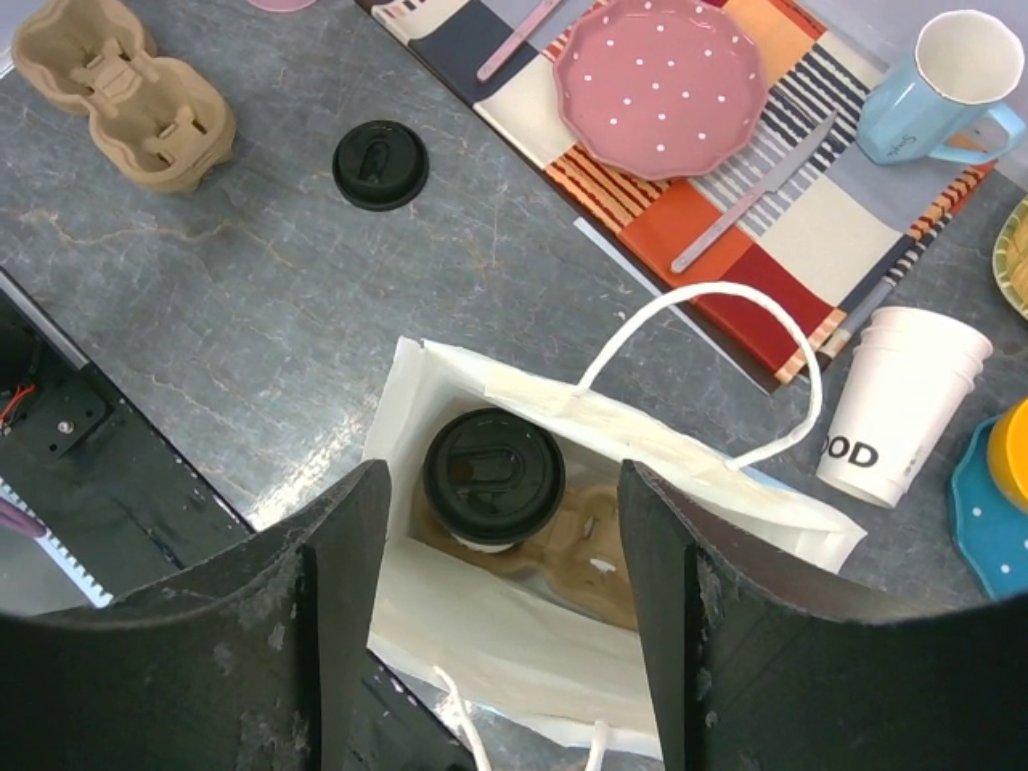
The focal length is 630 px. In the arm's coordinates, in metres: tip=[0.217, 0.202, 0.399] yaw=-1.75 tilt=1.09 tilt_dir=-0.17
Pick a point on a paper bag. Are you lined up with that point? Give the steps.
Paper bag: at (551, 667)
Where the gripper would land if lowered straight down: (510, 507)
Gap right in the picture ≈ 0.022 m
Gap up in the picture ≈ -0.087 m
Picture right, in the arm's axes = (cos(yaw), sin(yaw)) = (cos(-1.75), sin(-1.75)) = (-0.178, -0.984)
Picture up, in the arm's axes = (-sin(yaw), cos(yaw)) = (0.984, -0.178)
Move = gap right × picture right + gap up × picture up = 0.022 × (-0.178, -0.984) + (-0.087) × (0.984, -0.178) = (-0.090, -0.006) m
Target = tip + move = (0.217, 0.202) + (-0.090, -0.006) = (0.127, 0.196) m
Length of the move = √((-0.090)² + (-0.006)²) = 0.090 m
Lined up (within 0.02 m)? 0.090 ≥ 0.02, so no
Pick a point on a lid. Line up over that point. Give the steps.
Lid: at (493, 466)
Where the gripper would land if lowered straight down: (510, 507)
Gap right in the picture ≈ -0.011 m
Gap up in the picture ≈ 0.025 m
Picture right, in the arm's axes = (cos(yaw), sin(yaw)) = (cos(-1.75), sin(-1.75)) = (-0.178, -0.984)
Picture up, in the arm's axes = (-sin(yaw), cos(yaw)) = (0.984, -0.178)
Move = gap right × picture right + gap up × picture up = -0.011 × (-0.178, -0.984) + 0.025 × (0.984, -0.178) = (0.027, 0.006) m
Target = tip + move = (0.217, 0.202) + (0.027, 0.006) = (0.244, 0.208) m
Length of the move = √(0.027² + 0.006²) = 0.028 m
Lined up before the move (within 0.02 m)? 0.028 ≥ 0.02, so no
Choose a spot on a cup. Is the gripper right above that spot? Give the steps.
Cup: at (916, 370)
Where the gripper would land if lowered straight down: (510, 507)
Gap right in the picture ≈ 0.305 m
Gap up in the picture ≈ 0.101 m
Picture right, in the arm's axes = (cos(yaw), sin(yaw)) = (cos(-1.75), sin(-1.75)) = (-0.178, -0.984)
Picture up, in the arm's axes = (-sin(yaw), cos(yaw)) = (0.984, -0.178)
Move = gap right × picture right + gap up × picture up = 0.305 × (-0.178, -0.984) + 0.101 × (0.984, -0.178) = (0.045, -0.318) m
Target = tip + move = (0.217, 0.202) + (0.045, -0.318) = (0.262, -0.116) m
Length of the move = √(0.045² + (-0.318)²) = 0.321 m
Lined up (within 0.02 m)? 0.321 ≥ 0.02, so no
